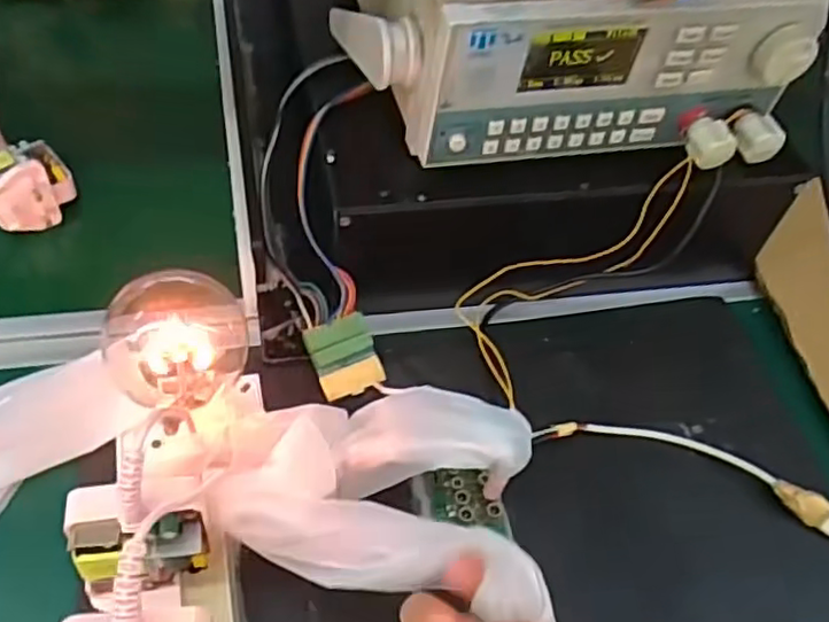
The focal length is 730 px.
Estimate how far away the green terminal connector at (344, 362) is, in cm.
45.9
